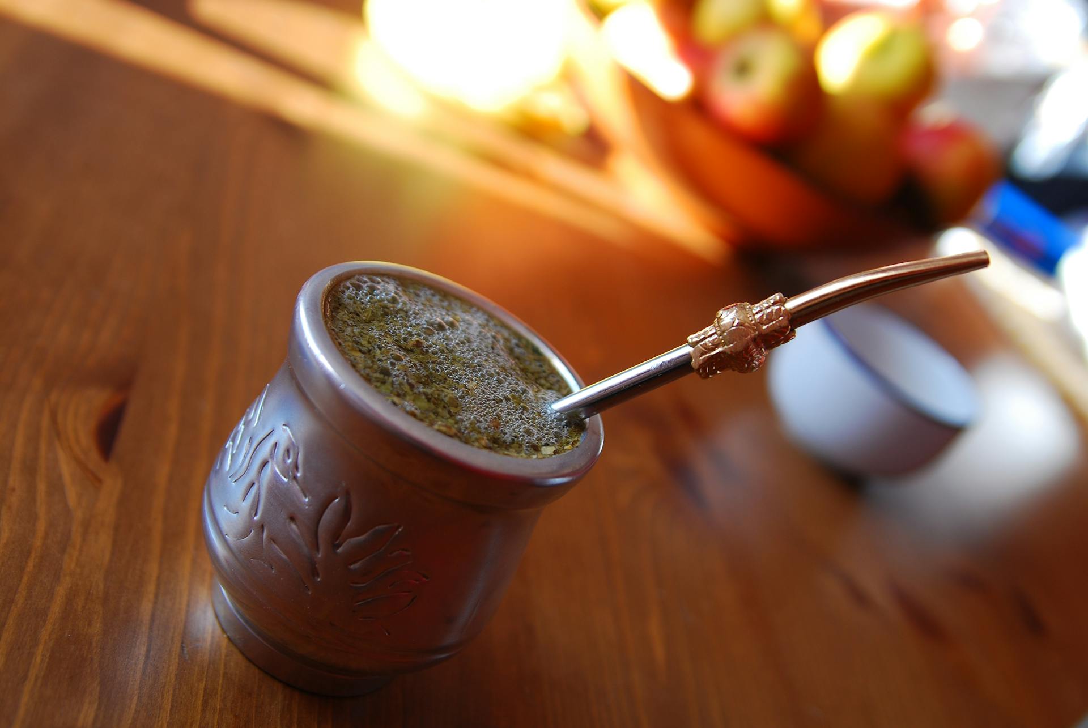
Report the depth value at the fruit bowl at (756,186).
25.2 in

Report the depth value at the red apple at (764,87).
24.2 in

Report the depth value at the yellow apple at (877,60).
25.7 in

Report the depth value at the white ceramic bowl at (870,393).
20.2 in

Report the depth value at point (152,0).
23.8 in

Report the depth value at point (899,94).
25.7 in

